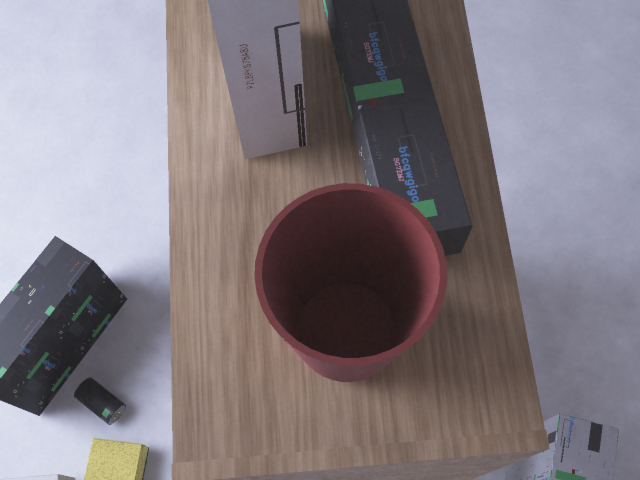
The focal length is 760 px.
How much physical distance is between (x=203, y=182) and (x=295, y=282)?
0.099m

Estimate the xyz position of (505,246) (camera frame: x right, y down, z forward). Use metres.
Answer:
(0.101, 0.004, 0.413)

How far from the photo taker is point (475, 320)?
0.398 meters

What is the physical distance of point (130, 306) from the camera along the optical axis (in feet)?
3.497

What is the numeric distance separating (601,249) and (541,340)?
166 mm

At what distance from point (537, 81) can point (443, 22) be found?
0.777m

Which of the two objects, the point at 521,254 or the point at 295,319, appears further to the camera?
the point at 521,254

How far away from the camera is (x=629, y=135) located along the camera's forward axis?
1.152 meters

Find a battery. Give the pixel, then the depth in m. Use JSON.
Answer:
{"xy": [99, 400], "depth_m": 0.986}

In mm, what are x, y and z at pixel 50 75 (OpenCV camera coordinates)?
(-428, -261, 1206)

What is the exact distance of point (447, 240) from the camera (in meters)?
0.388

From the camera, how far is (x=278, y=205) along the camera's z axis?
42.4cm

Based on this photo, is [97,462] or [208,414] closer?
[208,414]

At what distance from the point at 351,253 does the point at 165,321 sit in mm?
731

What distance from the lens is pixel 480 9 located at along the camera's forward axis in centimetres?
123.9

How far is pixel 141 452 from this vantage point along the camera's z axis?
95.9 centimetres

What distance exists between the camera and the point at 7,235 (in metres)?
1.108

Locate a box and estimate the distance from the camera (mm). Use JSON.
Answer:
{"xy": [52, 324], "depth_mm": 909}

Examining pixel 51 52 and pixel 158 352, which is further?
pixel 51 52
